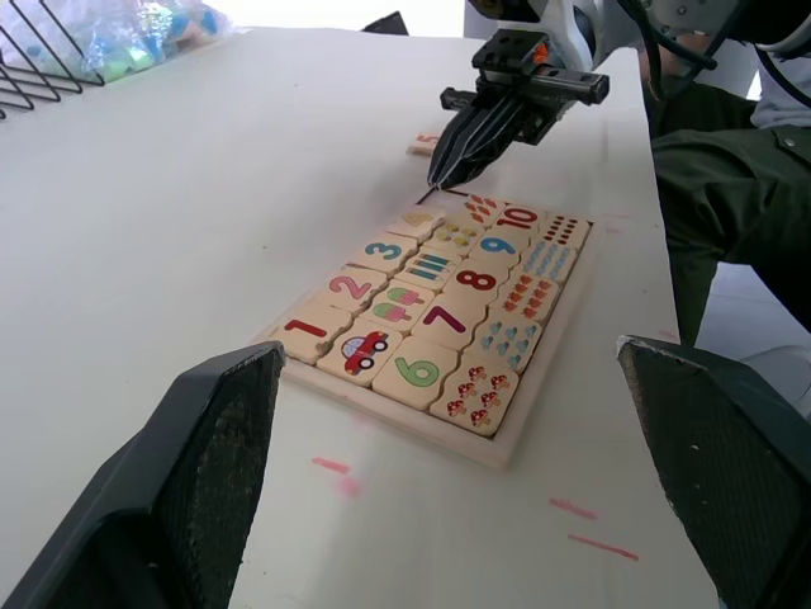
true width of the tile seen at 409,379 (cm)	2.6
